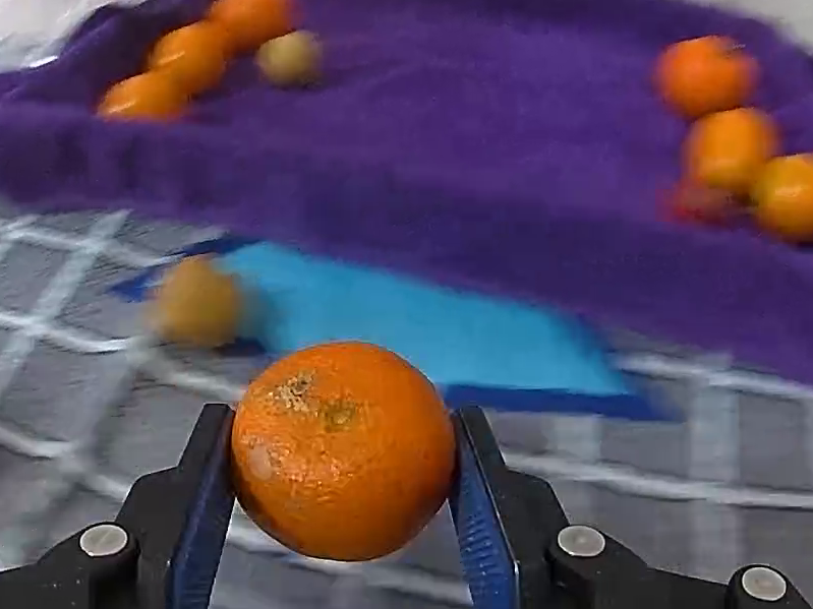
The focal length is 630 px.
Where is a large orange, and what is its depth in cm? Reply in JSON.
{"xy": [343, 435], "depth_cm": 9.8}
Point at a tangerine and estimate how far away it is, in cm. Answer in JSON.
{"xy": [801, 188], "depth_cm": 18.0}
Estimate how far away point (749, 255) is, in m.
0.148
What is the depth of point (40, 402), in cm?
16.7
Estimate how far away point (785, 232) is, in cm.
18.6
